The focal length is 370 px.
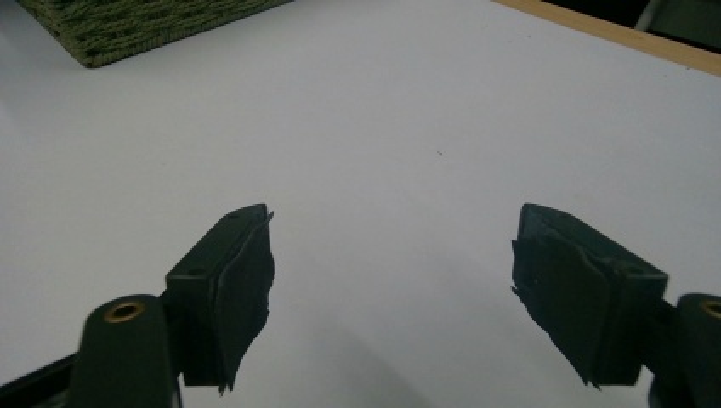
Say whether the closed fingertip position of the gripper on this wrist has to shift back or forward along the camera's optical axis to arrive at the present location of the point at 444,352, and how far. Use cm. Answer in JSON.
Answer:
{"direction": "forward", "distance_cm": 3.5}

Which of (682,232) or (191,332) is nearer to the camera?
(191,332)

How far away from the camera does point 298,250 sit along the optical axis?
177mm

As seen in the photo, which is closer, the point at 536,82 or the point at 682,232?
the point at 682,232

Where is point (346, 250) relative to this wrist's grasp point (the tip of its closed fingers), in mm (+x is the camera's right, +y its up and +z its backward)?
(-15, -16, -65)

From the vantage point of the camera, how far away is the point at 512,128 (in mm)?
241

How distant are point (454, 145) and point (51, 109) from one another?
26.8cm

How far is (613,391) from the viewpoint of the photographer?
127 mm

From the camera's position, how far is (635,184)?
0.21m

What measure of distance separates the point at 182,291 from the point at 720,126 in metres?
0.33

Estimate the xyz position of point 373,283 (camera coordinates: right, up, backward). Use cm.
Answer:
(0.6, -3.6, -16.7)

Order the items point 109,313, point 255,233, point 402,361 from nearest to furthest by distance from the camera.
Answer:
point 109,313 < point 255,233 < point 402,361

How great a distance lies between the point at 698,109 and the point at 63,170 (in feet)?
1.35

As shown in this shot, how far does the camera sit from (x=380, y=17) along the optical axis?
0.35 metres

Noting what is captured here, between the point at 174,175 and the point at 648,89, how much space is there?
0.34 metres

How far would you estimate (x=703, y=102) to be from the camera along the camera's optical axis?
0.864ft

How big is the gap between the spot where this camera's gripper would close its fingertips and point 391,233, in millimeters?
73

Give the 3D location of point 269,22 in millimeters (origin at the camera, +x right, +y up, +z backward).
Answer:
(-83, 166, -337)

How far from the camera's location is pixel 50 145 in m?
0.22

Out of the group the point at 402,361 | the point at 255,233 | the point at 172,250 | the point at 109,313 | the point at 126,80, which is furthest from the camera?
the point at 126,80

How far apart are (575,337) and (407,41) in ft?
0.96

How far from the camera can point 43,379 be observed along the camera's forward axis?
0.06 metres

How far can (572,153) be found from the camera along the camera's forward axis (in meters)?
0.23

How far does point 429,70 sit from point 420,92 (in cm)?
3.3

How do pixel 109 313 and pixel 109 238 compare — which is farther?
pixel 109 238

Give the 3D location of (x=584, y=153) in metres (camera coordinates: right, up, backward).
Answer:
(0.138, 0.031, -0.226)

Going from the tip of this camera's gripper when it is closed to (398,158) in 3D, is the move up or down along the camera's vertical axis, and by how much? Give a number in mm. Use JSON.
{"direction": "up", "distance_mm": 33}
